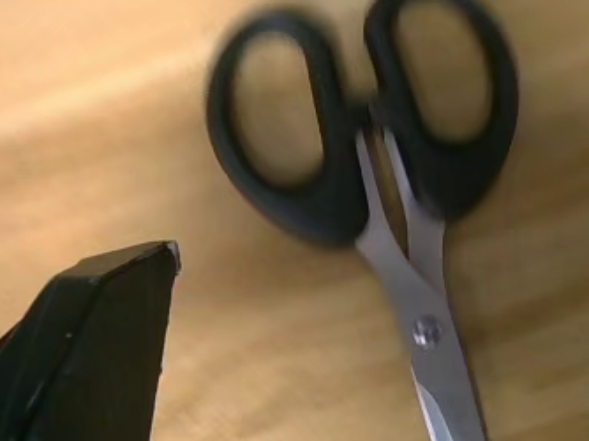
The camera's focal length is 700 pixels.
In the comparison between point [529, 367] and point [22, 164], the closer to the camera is point [529, 367].
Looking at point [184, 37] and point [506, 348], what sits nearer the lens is point [506, 348].
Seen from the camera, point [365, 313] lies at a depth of 15.6 centimetres.
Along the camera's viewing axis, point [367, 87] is 16.7 centimetres out.
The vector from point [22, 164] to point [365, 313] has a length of 9.3 centimetres.
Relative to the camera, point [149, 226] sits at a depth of 16.9 centimetres.
